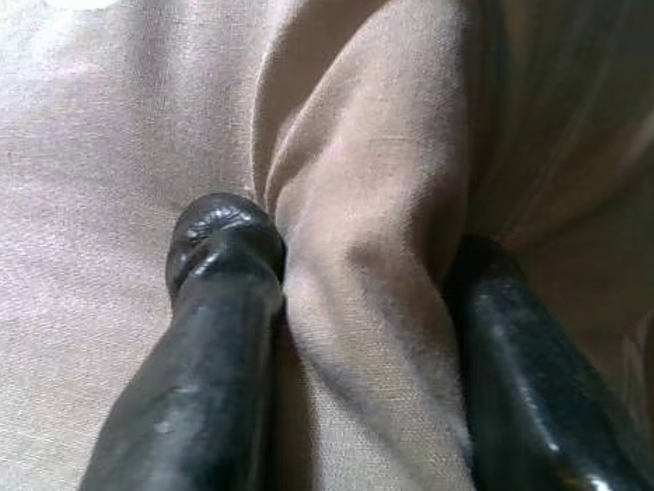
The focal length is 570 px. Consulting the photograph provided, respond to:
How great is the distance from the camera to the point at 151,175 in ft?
0.344

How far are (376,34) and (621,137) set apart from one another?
0.052 m

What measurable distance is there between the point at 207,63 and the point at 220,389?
0.068m

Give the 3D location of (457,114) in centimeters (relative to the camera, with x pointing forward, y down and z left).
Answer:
(7.4, -1.8, -1.8)

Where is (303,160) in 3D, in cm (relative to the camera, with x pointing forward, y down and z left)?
(9.0, -1.4, 0.4)

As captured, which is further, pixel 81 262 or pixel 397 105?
pixel 81 262

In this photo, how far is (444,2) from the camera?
77mm

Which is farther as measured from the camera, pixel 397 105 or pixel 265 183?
pixel 265 183

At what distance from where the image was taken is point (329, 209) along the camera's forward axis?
0.078 m

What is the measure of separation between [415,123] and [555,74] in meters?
0.034

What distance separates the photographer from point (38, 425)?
0.091m

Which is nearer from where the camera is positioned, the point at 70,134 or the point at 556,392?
the point at 556,392

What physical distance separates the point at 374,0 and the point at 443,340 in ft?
0.164

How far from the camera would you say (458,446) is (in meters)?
0.065

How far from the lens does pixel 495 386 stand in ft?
0.217

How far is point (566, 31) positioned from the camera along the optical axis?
0.295 ft

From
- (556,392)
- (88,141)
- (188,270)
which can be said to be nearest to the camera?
(556,392)

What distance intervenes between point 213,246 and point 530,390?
1.85 inches

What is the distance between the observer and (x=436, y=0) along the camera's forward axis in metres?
0.077

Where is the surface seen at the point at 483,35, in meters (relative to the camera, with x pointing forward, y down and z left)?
(0.079, -0.030, -0.023)

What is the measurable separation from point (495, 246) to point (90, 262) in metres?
0.070

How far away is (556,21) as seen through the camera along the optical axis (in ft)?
0.290

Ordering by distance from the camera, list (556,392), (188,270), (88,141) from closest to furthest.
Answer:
1. (556,392)
2. (188,270)
3. (88,141)
